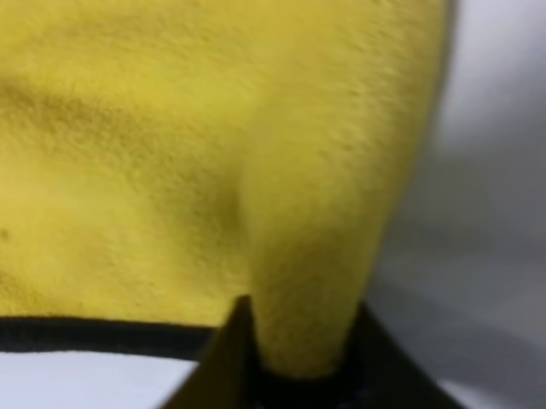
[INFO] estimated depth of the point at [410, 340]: 0.107 m
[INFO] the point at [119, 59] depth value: 0.103 m
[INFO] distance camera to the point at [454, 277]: 0.102 m
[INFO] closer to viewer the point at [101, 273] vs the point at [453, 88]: the point at [453, 88]
